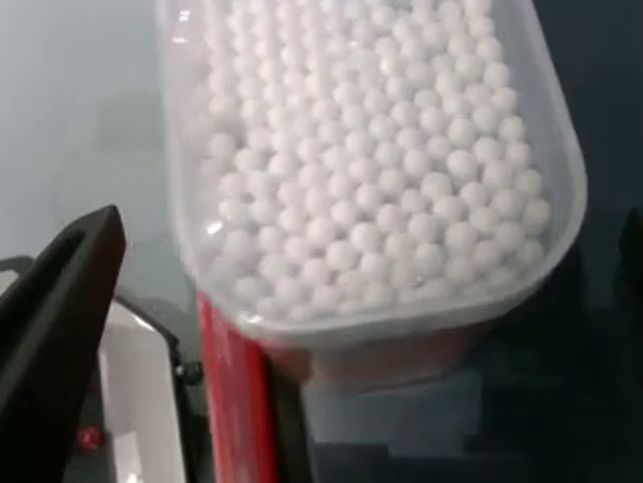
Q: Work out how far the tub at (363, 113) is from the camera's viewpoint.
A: I'd say 0.105 m.
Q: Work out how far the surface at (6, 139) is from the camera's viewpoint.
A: I'd say 1.053 m.
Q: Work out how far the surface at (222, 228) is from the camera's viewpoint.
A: I'd say 0.100 m.
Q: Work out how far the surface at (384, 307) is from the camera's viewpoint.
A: I'd say 0.096 m.
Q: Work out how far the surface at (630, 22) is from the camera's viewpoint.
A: I'd say 0.203 m.
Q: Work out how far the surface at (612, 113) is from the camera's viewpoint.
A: I'd say 0.190 m.
